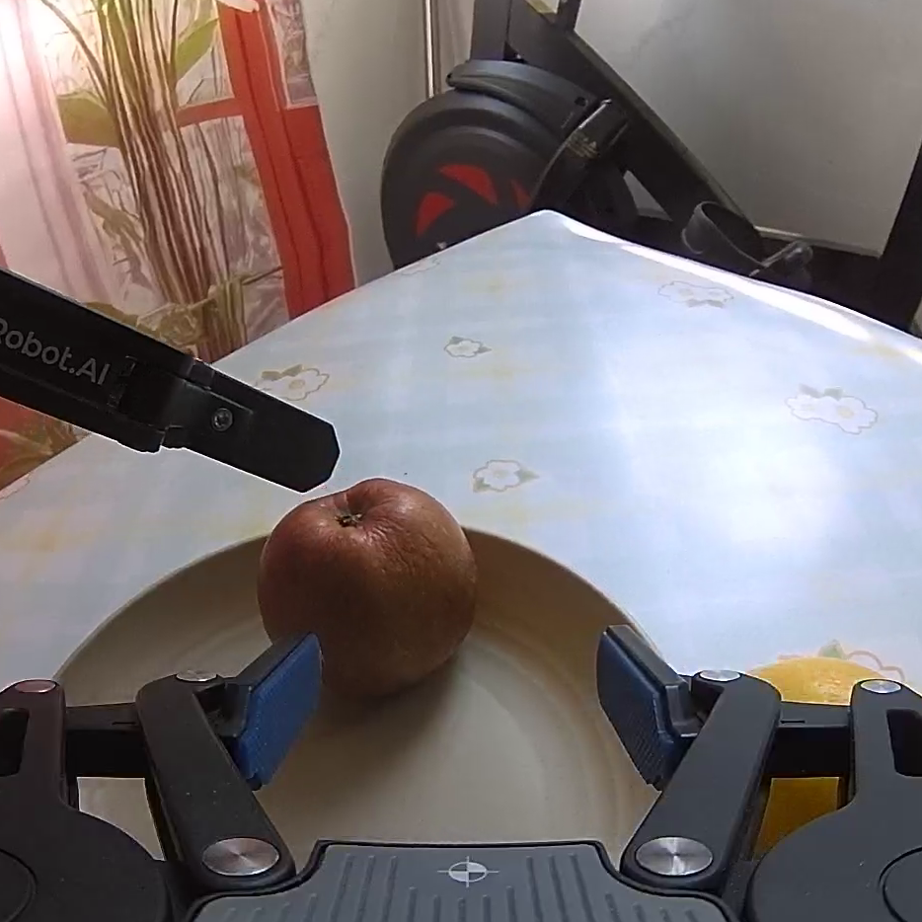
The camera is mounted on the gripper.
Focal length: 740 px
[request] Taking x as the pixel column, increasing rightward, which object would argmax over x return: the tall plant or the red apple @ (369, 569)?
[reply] The red apple
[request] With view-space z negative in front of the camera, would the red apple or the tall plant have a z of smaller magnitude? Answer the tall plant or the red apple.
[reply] The red apple
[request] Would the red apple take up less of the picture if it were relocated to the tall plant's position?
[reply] Yes
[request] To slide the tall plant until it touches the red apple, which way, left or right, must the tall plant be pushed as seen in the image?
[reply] Right
